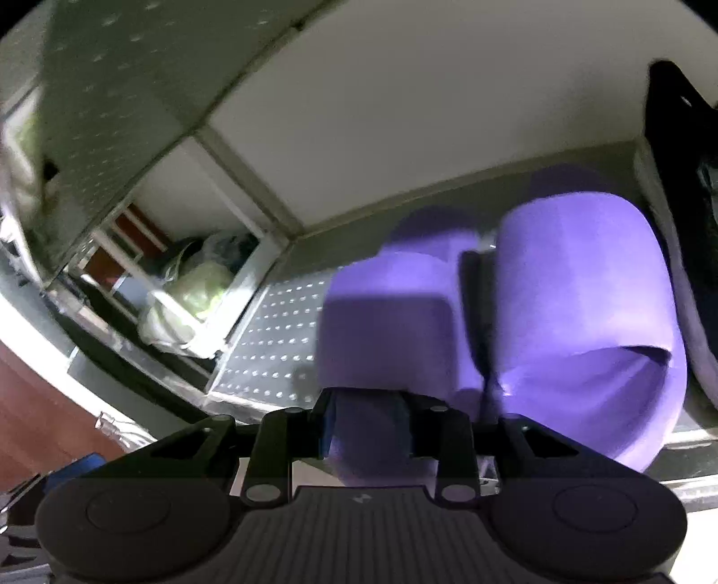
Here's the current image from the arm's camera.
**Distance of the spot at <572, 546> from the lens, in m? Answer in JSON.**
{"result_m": 0.036}

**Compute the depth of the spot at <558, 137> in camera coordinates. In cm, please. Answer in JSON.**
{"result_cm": 26.5}

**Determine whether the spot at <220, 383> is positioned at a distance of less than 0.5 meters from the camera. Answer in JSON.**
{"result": true}

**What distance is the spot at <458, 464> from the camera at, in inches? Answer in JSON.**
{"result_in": 2.5}

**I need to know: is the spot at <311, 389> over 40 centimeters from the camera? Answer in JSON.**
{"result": false}

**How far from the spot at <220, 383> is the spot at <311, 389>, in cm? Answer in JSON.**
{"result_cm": 17.2}

